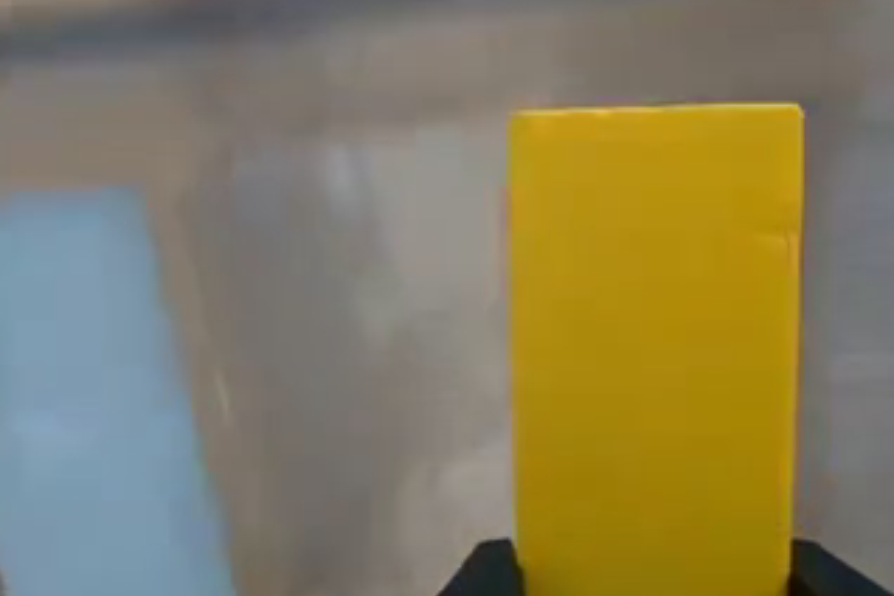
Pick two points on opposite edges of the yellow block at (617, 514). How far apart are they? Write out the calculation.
True size ≈ 2.9 cm
Endpoints: (518, 514), (791, 514)
Size in pixels = 791 - 518 = 273 px
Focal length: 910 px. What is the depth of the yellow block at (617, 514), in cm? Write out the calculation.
Depth = focal length · true size / size in pixels = 910 · 2.9 / 273 = 9.7 cm
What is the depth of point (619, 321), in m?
0.094
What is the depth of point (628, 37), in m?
0.204
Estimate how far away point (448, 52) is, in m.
0.208
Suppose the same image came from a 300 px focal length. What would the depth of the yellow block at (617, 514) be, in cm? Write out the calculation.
Depth = focal length · true size / size in pixels = 300 · 2.9 / 273 = 3.2 cm
